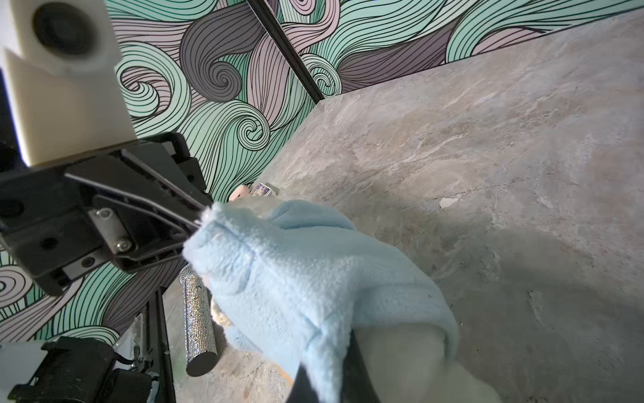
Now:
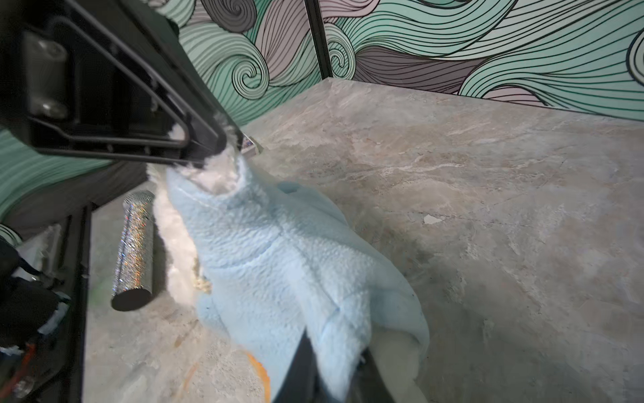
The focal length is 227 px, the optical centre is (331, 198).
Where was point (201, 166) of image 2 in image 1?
moved
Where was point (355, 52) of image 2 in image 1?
[336, 68]
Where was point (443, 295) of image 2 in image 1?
[479, 278]
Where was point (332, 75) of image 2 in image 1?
[323, 96]
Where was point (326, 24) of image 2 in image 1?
[302, 56]
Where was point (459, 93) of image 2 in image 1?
[446, 61]
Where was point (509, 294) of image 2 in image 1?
[551, 255]
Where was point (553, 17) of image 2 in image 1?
out of view
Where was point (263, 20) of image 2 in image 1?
[248, 79]
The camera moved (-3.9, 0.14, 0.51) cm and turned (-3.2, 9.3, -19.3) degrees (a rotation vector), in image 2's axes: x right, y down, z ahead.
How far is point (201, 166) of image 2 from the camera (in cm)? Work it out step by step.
In image 1: it moved, so can't triangulate
Estimated depth: about 9.1 cm
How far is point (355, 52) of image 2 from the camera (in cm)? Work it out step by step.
In image 1: (336, 68)
Lens distortion: small, but non-square pixels can throw off triangulation
Estimated depth: about 67.2 cm
